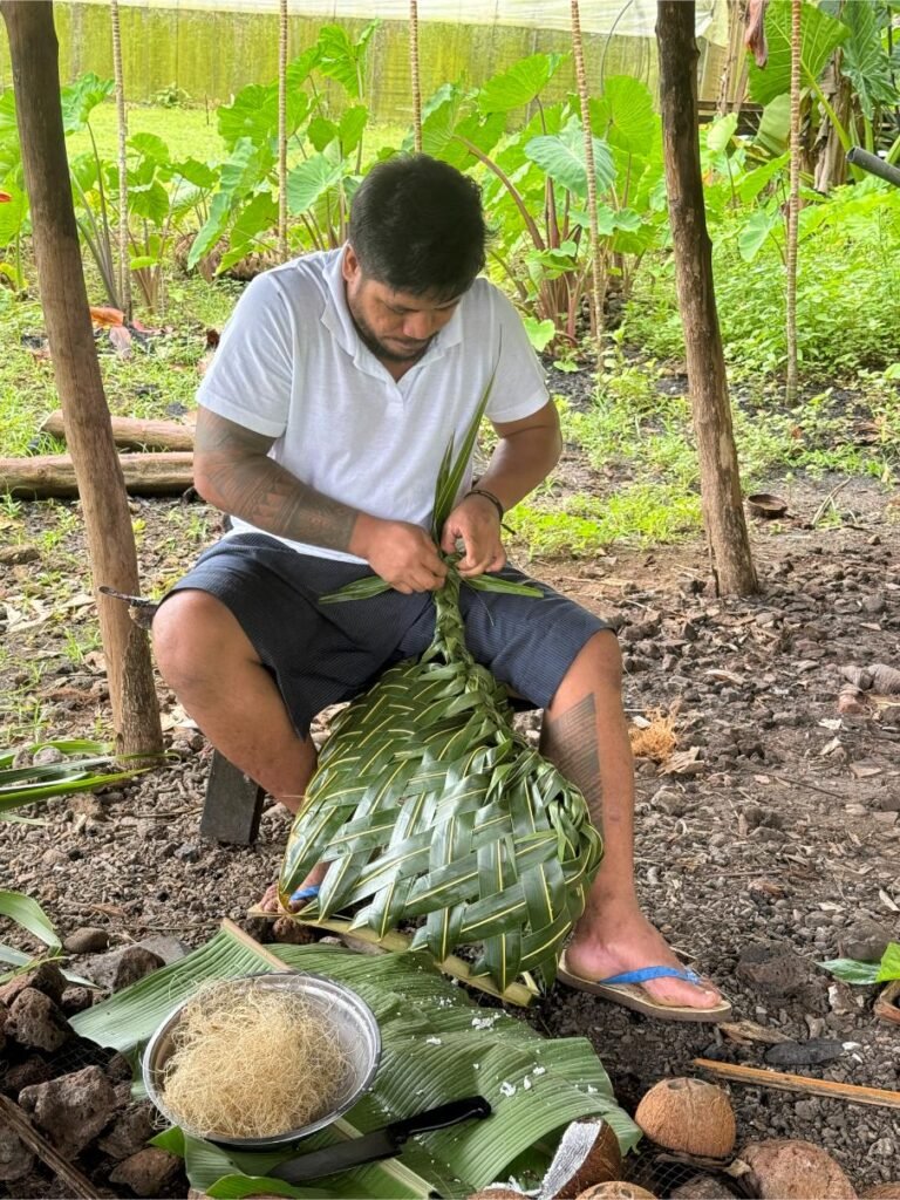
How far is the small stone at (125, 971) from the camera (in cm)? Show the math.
Endpoints: (92, 983), (156, 953)
True size ≈ 11.6 cm
Size in pixels = √((156 − 92)² + (983 − 953)²) = 71 px
Focal length ≈ 1250 px
Distance from the camera = focal length × true size / size in pixels = 1250 × 11.6 / 71 = 204.2 cm
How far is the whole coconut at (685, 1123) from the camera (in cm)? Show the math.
Endpoints: (634, 1118), (735, 1118)
True size ≈ 13.9 cm
Size in pixels = 735 − 634 = 101 px
Distance from the camera = focal length × true size / size in pixels = 1250 × 13.9 / 101 = 172.0 cm
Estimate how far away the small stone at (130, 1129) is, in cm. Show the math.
Endpoints: (150, 1106), (110, 1158)
True size ≈ 8.8 cm
Size in pixels = √((150 − 110)² + (1158 − 1106)²) = 66 px
Distance from the camera = focal length × true size / size in pixels = 1250 × 8.8 / 66 = 166.7 cm
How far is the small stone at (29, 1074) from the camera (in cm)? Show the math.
Endpoints: (0, 1081), (50, 1067)
True size ≈ 7.7 cm
Size in pixels = √((50 − 0)² + (1081 − 1067)²) = 52 px
Distance from the camera = focal length × true size / size in pixels = 1250 × 7.7 / 52 = 185.1 cm
